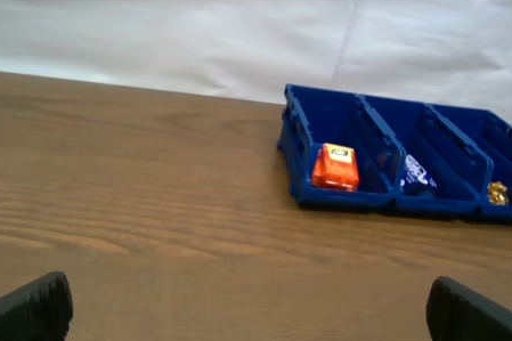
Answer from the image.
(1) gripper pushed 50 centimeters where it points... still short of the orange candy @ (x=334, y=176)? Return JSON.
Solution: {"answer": false}
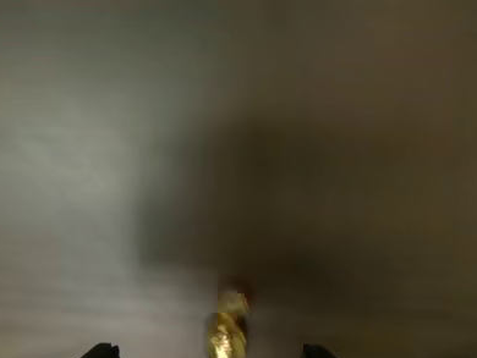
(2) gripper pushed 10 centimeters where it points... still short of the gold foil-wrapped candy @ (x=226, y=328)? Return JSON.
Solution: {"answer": false}
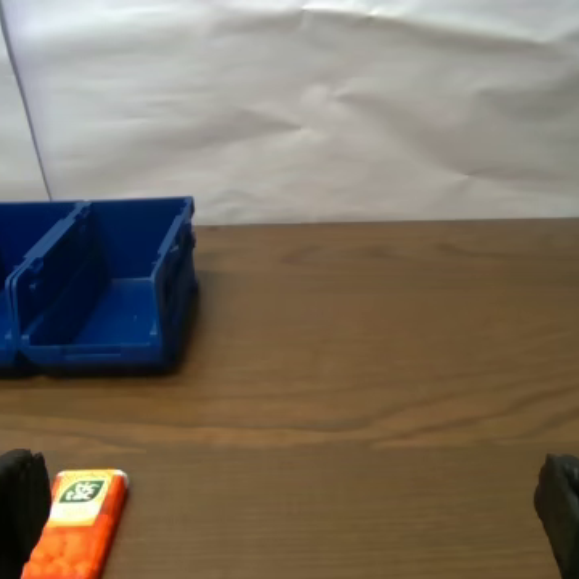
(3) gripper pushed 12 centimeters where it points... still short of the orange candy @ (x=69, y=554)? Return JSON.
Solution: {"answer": false}
